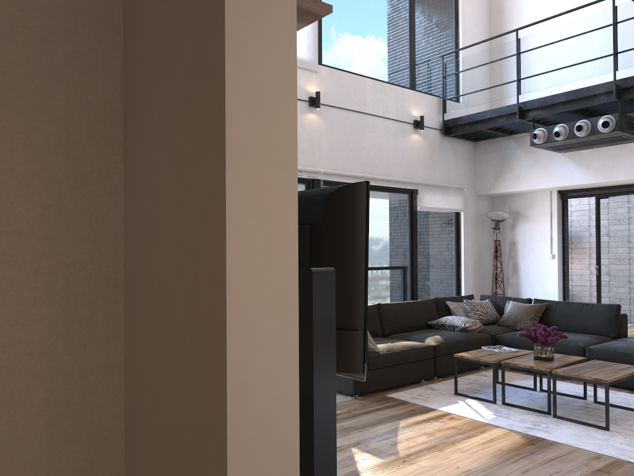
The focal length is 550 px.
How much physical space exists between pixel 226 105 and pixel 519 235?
7.56m

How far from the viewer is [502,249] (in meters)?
7.93

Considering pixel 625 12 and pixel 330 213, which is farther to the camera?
pixel 625 12

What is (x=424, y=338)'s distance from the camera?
5.55 meters

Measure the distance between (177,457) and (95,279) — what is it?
37 cm

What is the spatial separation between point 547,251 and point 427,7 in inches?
143

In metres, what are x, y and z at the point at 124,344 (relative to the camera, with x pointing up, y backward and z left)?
(-0.19, -1.08, 0.38)

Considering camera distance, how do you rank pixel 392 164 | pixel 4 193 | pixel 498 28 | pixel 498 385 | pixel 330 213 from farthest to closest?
pixel 498 28 > pixel 392 164 > pixel 498 385 > pixel 330 213 > pixel 4 193

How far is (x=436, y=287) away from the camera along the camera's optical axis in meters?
7.38

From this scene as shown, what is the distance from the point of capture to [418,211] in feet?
23.5

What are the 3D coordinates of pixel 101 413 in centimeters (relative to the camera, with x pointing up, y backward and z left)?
(-32, -105, 41)

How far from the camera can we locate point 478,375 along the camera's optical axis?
17.9 feet

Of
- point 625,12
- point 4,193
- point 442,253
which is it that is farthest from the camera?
point 442,253

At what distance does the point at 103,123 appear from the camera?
41.7 inches

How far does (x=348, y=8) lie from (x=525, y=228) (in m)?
3.79

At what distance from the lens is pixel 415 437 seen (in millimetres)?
3677

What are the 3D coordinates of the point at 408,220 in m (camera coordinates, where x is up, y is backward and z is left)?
(0.33, -7.04, -1.17)

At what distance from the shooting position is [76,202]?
1025 millimetres

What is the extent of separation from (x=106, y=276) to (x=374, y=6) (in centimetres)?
644

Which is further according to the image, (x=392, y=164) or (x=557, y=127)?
(x=392, y=164)

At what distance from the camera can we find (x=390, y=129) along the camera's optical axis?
22.1 ft

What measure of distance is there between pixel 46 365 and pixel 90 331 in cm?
9
